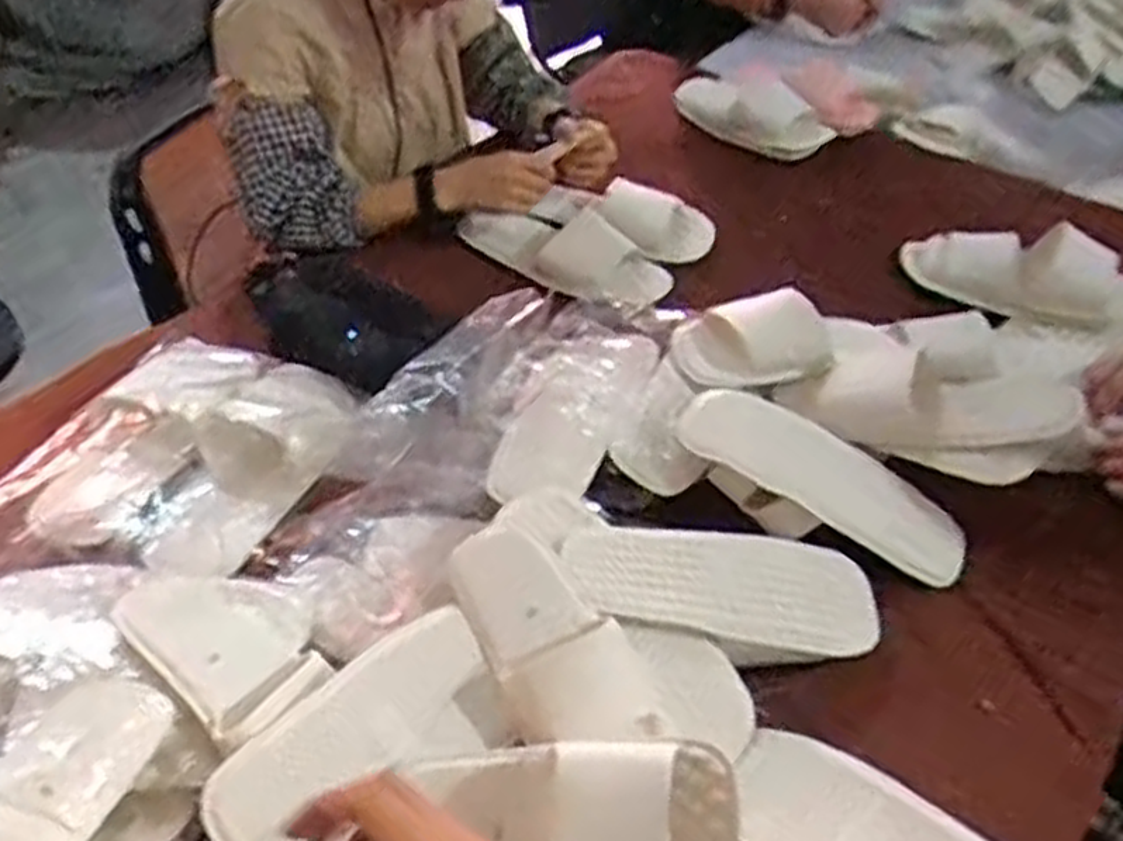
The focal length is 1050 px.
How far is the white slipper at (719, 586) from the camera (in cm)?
84.8
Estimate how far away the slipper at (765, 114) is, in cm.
152.0
